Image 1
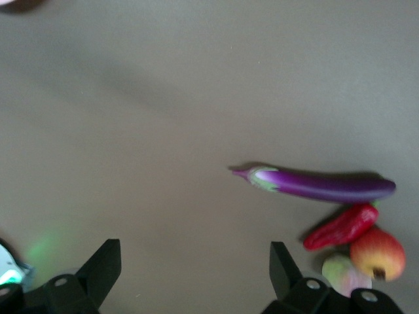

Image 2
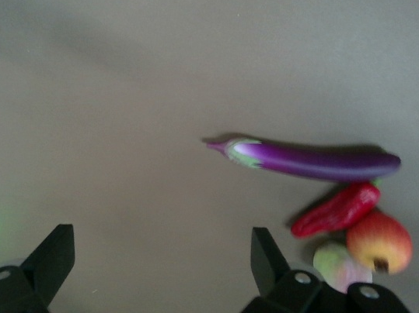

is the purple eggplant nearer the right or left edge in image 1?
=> right
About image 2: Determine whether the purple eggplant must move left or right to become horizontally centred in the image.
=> left
